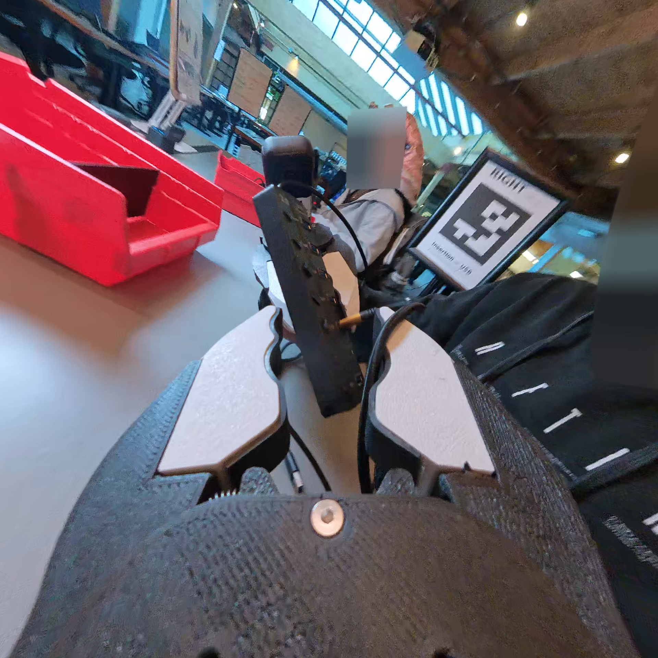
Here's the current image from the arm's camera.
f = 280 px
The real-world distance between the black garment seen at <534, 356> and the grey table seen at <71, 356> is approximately 45.4 cm.
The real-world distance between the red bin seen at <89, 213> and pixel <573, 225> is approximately 643.6 cm.
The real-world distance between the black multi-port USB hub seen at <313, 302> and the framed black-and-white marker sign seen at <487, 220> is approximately 70.7 cm.
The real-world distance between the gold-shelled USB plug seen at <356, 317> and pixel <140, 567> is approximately 17.4 cm.
